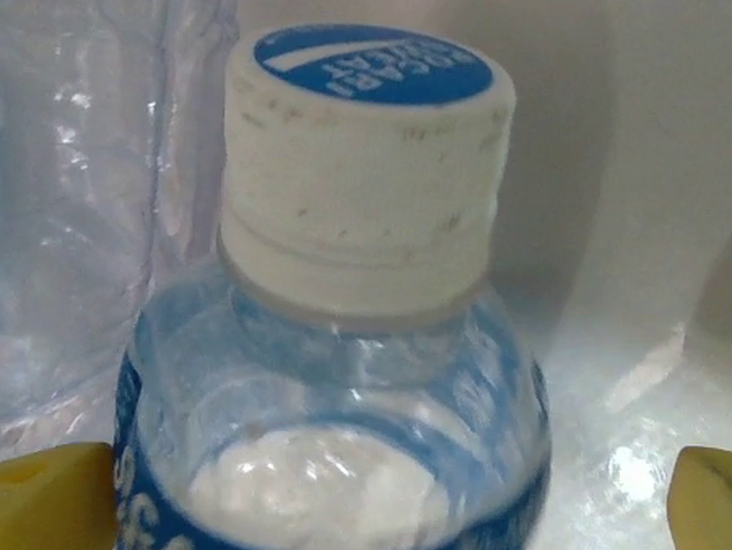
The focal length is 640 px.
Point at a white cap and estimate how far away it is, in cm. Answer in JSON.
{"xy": [368, 130], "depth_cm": 6.7}
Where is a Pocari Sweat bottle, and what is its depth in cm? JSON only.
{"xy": [332, 469], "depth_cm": 7.2}
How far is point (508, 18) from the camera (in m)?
0.09
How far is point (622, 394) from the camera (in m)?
0.11
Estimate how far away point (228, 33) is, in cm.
10.5
